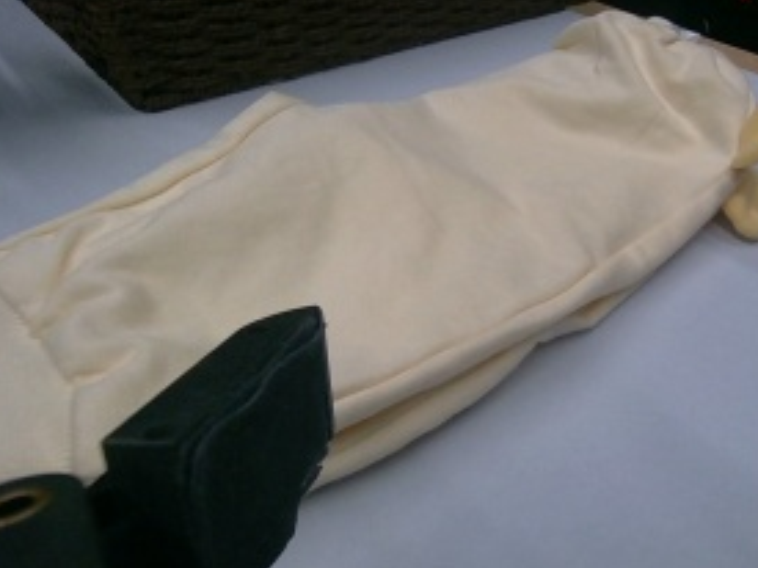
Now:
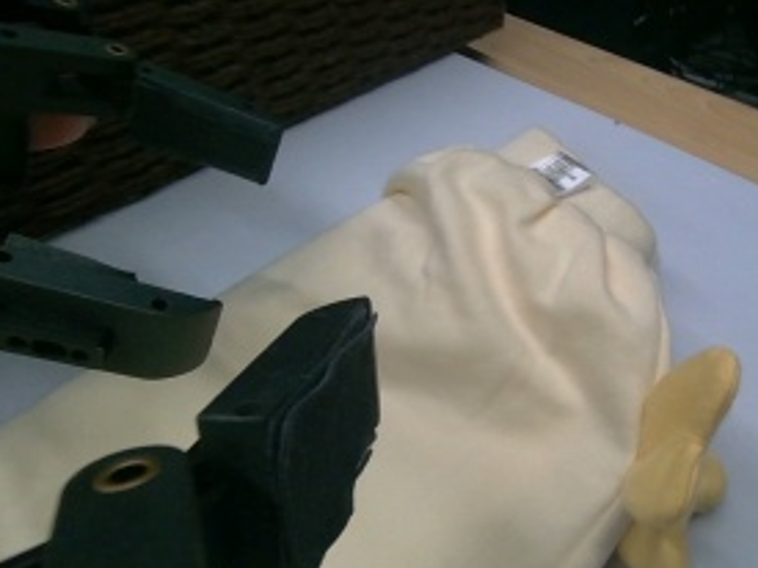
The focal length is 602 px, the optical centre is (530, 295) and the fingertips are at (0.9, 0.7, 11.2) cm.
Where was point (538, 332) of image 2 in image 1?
[671, 98]
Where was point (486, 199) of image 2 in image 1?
[636, 34]
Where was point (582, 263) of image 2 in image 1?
[700, 61]
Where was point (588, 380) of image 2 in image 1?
[703, 123]
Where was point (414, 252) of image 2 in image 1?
[586, 64]
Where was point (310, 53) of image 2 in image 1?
out of view
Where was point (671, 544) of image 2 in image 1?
[757, 212]
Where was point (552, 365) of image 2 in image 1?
[680, 116]
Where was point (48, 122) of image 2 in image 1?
out of view
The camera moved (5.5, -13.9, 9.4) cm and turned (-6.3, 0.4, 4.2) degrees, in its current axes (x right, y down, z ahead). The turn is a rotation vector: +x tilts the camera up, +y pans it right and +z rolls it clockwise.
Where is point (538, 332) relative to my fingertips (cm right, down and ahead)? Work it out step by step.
In image 1: (671, 98)
Lens distortion: small
Corrected for the turn = (671, 98) rotated by (6.3, -0.4, -4.2) degrees = (655, 12)
Disparity in y = 12 - 332 = -320 px
Pixels from centre = 12 - 295 = -283 px
Depth = (focal length · move down - pixels from centre · move ahead) / disparity = (602 · (-13.9) - (-283) · 9.4) / (-320) = (-8367.8 - (-2660.2)) / (-320) = -5707.6 / (-320) = 17.8 cm
Right of the camera = (x - centre x) · depth / focal length = (538 - 530) · 17.8 / 602 = 0.2 cm
Down from the camera = (y - centre y) · depth / focal length = (332 - 295) · 17.8 / 602 = 1.1 cm
Offset = (right, down, depth) - fingertips = (0.2, 1.1, 17.8) - (0.9, 0.7, 11.2) = (-0.7, 0.4, 6.6) cm
Between the fingers? no
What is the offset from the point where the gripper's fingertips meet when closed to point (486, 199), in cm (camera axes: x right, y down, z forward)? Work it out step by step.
In image 1: (636, 34)
Lens distortion: small
Corrected for the turn = (636, 34) rotated by (6.3, -0.4, -4.2) degrees = (615, -56)
Disparity in y = -56 - 199 = -255 px
Pixels from centre = -56 - 295 = -351 px
Depth = (focal length · move down - pixels from centre · move ahead) / disparity = (602 · (-13.9) - (-351) · 9.4) / (-255) = (-8367.8 - (-3299.4)) / (-255) = -5068.4 / (-255) = 19.9 cm
Right of the camera = (x - centre x) · depth / focal length = (486 - 530) · 19.9 / 602 = -1.5 cm
Down from the camera = (y - centre y) · depth / focal length = (199 - 295) · 19.9 / 602 = -3.2 cm
Offset = (right, down, depth) - fingertips = (-1.5, -3.2, 19.9) - (0.9, 0.7, 11.2) = (-2.4, -3.9, 8.7) cm
Between the fingers? no
